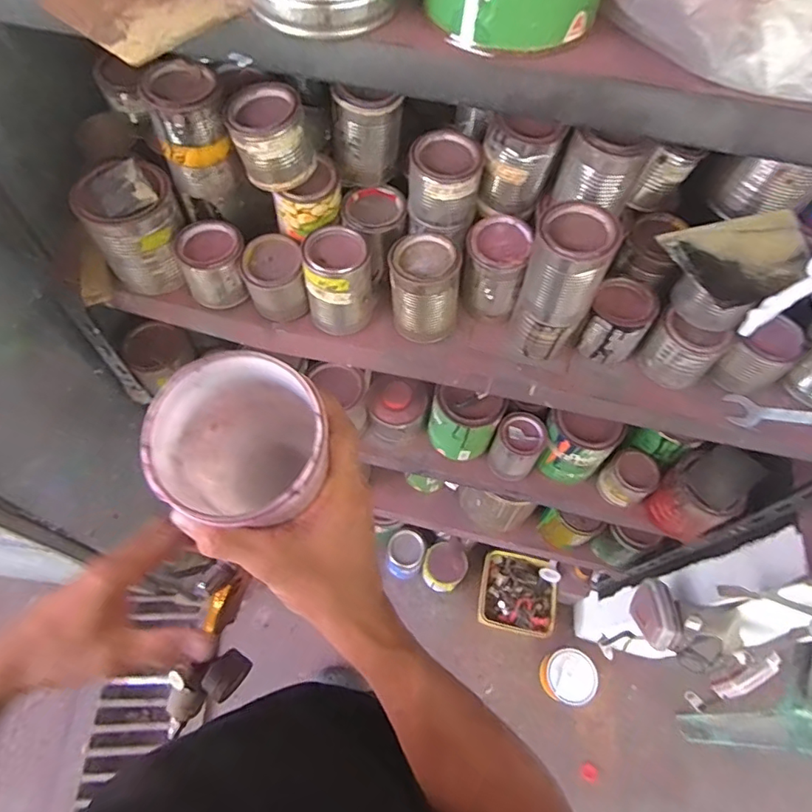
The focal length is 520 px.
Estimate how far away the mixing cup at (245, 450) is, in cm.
33.6
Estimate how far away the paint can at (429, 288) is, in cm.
57.8
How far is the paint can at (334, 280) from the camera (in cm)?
58.6
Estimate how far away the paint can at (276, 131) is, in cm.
51.8
